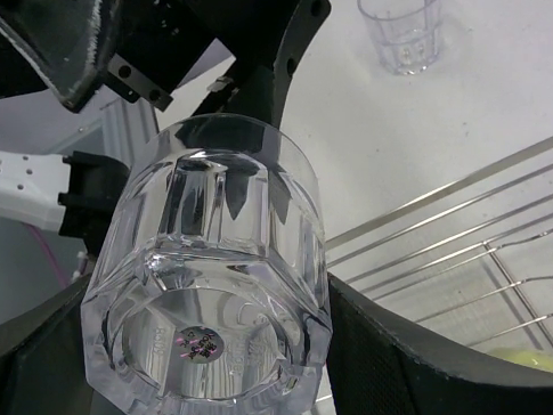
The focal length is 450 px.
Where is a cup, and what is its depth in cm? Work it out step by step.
Pixel: (400, 0)
Opposite edges: (364, 17), (440, 17)
Size in the image = 440 - 364 = 76 px
Actual size ≈ 7.4 cm
Depth = focal length * actual size / size in the image = 450 * 7.4 / 76 = 43.8 cm
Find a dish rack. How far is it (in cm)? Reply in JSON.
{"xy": [469, 260], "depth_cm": 38.4}
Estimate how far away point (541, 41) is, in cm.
44.3
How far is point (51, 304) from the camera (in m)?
0.115
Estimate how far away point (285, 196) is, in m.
0.127
